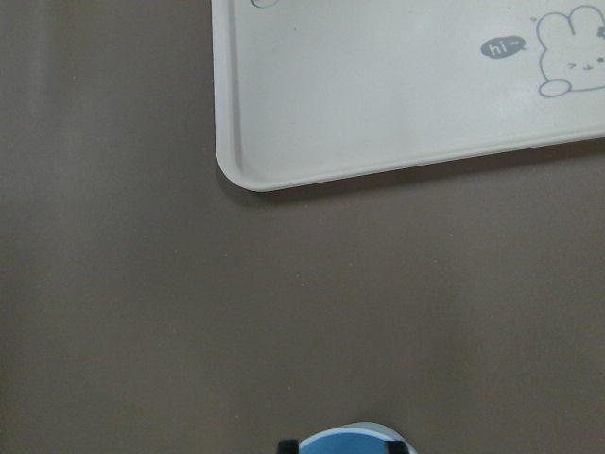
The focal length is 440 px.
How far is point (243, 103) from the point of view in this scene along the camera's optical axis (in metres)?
0.33

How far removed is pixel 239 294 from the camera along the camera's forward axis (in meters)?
0.29

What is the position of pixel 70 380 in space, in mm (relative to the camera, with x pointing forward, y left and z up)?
(298, 159, -106)

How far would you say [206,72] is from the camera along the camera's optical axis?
0.34m

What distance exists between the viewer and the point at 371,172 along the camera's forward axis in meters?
0.29

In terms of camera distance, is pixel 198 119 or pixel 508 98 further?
pixel 198 119

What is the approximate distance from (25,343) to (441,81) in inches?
13.61

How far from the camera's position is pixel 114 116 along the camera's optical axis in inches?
13.72

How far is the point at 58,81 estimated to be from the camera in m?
0.37

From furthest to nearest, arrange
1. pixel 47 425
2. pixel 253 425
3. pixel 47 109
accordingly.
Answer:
1. pixel 47 109
2. pixel 47 425
3. pixel 253 425

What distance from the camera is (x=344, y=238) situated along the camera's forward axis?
0.933 ft

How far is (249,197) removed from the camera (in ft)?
1.00

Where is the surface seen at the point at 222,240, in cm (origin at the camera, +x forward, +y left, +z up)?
(30.2, 5.6, -1.0)

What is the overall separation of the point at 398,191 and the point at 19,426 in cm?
30.2

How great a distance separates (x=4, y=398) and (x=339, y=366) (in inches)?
9.38

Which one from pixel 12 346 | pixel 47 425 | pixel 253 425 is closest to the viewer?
pixel 253 425

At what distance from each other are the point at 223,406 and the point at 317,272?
0.333 ft

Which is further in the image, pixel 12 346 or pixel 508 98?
pixel 12 346

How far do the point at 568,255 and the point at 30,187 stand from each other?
0.39 meters

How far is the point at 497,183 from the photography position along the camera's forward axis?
0.27 metres

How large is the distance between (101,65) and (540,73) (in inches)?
13.19

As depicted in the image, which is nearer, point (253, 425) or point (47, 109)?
point (253, 425)

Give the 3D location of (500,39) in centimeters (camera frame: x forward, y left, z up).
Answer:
(29.7, -13.4, 12.7)
